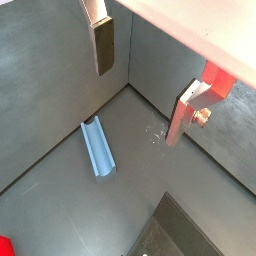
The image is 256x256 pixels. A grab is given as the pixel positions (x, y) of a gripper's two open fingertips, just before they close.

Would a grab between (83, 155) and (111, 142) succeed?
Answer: Yes

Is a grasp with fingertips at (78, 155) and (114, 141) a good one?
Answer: Yes

